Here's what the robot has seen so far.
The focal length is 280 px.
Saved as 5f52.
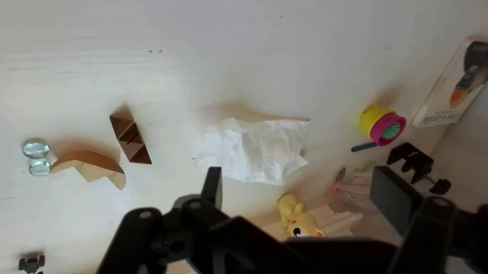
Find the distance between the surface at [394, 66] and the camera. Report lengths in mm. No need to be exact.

446 mm

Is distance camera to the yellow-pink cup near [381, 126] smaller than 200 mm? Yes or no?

no

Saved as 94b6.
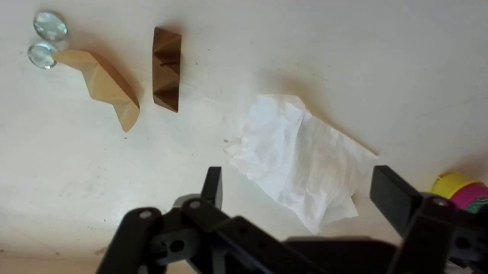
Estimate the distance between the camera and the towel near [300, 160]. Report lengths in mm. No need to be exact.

280 mm

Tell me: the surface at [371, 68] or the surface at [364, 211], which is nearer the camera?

the surface at [371, 68]

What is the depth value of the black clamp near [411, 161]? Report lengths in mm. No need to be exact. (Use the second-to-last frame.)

615 mm

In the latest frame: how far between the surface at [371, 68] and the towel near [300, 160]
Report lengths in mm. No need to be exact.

114 mm

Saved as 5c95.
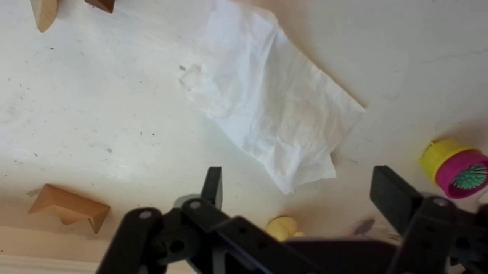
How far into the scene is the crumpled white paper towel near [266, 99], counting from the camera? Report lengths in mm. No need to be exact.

231 mm

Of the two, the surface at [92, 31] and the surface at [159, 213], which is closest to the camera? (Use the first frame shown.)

the surface at [159, 213]

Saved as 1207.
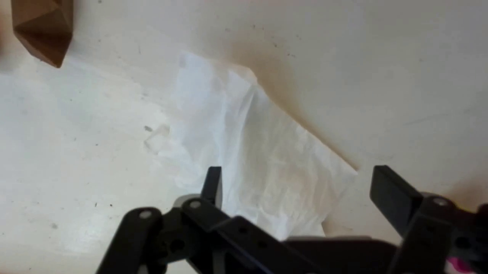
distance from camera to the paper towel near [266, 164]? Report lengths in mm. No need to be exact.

217 mm

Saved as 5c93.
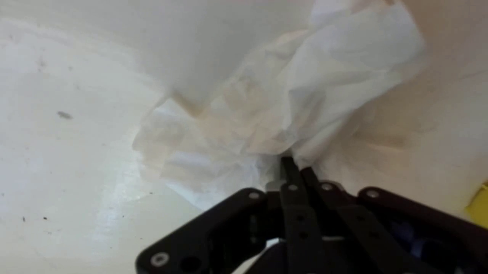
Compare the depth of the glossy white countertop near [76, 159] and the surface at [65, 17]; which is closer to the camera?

the surface at [65, 17]

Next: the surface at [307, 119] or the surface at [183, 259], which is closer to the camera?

the surface at [183, 259]

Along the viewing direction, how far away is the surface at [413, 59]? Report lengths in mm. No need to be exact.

148 mm

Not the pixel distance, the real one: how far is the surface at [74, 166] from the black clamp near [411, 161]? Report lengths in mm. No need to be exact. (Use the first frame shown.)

631 mm

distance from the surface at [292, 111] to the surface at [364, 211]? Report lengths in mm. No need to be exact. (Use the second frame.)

221 mm

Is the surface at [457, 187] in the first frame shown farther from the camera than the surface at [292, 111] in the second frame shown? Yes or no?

yes

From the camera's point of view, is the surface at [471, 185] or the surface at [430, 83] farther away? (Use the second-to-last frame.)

the surface at [471, 185]

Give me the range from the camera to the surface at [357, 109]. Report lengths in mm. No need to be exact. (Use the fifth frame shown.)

166 mm

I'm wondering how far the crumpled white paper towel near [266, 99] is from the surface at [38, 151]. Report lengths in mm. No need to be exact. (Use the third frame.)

207 mm

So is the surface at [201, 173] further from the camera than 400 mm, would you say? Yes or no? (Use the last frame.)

no

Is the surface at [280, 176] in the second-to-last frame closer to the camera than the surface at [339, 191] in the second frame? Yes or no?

yes

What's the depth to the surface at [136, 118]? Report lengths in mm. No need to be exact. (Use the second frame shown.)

227 mm

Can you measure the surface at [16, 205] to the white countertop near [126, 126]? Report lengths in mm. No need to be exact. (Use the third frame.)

144 mm

